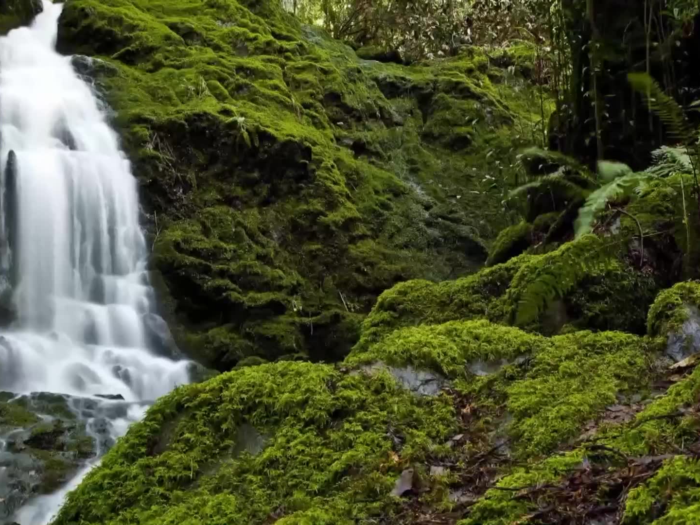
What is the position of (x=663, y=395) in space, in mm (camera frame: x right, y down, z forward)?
(993, 423, 2198)

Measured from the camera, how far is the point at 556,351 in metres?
2.69

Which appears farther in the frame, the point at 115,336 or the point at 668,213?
the point at 115,336

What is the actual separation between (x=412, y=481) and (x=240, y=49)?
1191 cm

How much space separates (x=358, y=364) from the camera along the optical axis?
264cm

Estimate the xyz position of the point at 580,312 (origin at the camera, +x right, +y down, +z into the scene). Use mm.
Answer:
(1168, 253, 3499)

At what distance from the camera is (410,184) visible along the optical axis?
12.5 m

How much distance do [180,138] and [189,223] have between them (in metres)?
1.46

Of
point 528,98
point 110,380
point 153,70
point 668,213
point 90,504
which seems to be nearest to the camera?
point 90,504

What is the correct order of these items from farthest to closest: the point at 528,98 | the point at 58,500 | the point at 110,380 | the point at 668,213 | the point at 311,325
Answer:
the point at 528,98 → the point at 311,325 → the point at 110,380 → the point at 58,500 → the point at 668,213

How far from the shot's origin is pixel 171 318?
8.93m

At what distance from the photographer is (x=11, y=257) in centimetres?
859

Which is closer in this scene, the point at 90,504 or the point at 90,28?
the point at 90,504

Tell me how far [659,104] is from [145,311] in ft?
22.9

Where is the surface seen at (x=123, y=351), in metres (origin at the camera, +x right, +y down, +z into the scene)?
(-2.76, 1.09, 8.12)

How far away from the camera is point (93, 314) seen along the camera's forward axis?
8.45m

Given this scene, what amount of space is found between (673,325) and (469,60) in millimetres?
14250

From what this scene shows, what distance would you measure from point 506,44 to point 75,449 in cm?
1415

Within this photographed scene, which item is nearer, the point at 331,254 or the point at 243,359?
the point at 243,359

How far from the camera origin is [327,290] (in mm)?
10035

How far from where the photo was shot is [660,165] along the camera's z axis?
133 inches

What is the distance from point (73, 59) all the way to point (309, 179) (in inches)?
184

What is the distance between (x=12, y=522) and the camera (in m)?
4.86
